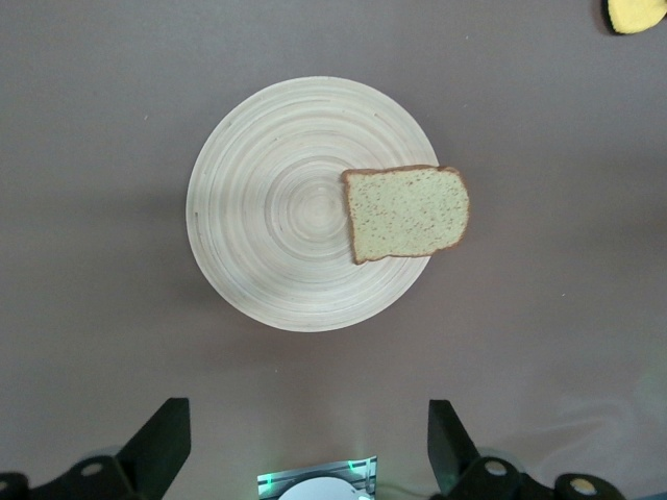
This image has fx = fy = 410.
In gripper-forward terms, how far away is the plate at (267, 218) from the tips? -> 32.3 cm
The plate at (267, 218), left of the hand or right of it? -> left
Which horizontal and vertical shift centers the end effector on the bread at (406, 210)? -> 9.2 cm right and 8.6 cm up
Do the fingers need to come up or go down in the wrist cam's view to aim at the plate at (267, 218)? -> up
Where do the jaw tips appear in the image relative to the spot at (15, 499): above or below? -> above
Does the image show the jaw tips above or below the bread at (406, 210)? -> below
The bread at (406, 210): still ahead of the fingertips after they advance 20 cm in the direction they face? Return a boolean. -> true
